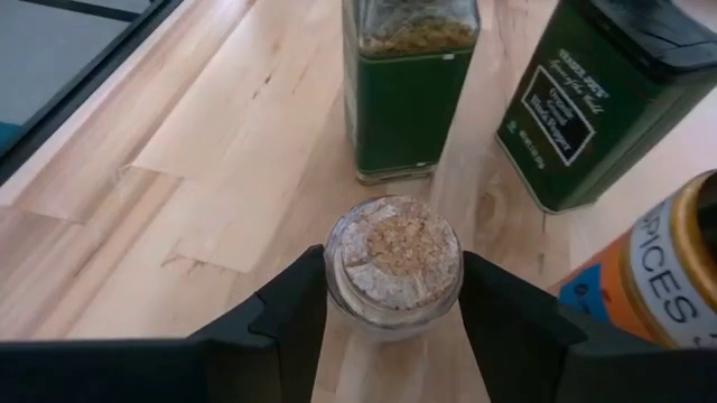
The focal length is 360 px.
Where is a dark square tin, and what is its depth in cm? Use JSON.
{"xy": [601, 101], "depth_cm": 13.3}
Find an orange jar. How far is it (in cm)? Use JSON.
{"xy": [649, 274], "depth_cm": 7.8}
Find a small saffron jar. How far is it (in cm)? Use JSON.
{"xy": [393, 265], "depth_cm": 9.4}
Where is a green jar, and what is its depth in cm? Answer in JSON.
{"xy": [409, 83], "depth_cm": 13.1}
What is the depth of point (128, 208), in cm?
17.3
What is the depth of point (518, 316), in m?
0.07
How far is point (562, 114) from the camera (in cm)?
15.2
